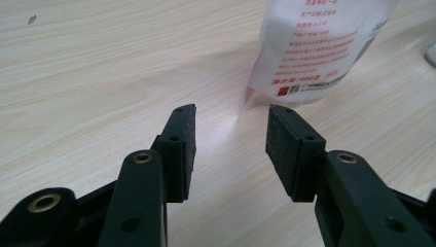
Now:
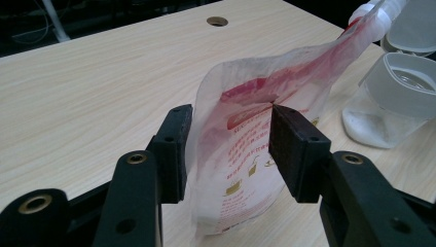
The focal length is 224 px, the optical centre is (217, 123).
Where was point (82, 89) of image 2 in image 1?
out of view
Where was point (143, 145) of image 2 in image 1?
[187, 23]
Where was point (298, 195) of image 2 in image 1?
on the gripper
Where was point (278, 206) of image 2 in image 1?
[338, 96]
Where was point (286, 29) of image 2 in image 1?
out of view
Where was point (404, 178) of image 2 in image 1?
out of view
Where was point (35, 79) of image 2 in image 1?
out of view
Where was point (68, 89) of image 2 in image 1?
out of view
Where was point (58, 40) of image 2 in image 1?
out of view
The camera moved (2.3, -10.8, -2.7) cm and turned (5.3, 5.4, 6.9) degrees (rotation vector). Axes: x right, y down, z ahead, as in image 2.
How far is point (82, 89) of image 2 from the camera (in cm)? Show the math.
Match in image 1: out of view, so can't triangulate
Depth by eye ≈ 32.9 cm
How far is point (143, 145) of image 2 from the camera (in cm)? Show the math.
Match in image 1: (187, 23)
Lens distortion: small
Without the rotation = (187, 23) rotated by (-5.3, -5.4, -6.9) degrees = (156, 51)
Shift in y = 51 − 145 = -94 px
Pixels from centre = 51 − 123 = -72 px
Depth = (focal length × move down − pixels from centre × move ahead) ÷ shift = (224 × (-10.8) − (-72) × (-2.7)) ÷ (-94) = (-2419.2 − 194.4) ÷ (-94) = -2613.6 ÷ (-94) = 27.8 cm
